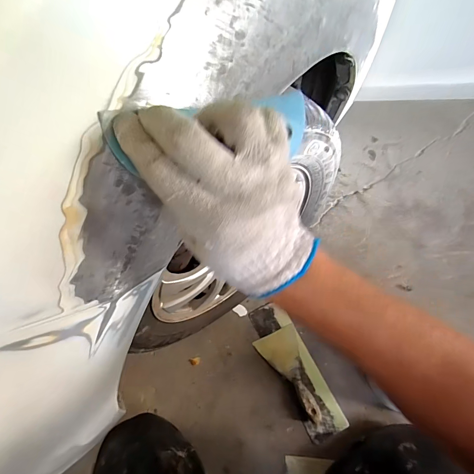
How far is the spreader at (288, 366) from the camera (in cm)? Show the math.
Edges: (272, 333), (319, 424)
Physical span ≈ 23.2 cm
Span in pixels = √((319 - 272)² + (424 - 333)²) = 102 px
Focal length ≈ 320 px
Depth = focal length × physical span / span in pixels = 320 × 23.2 / 102 = 72.8 cm
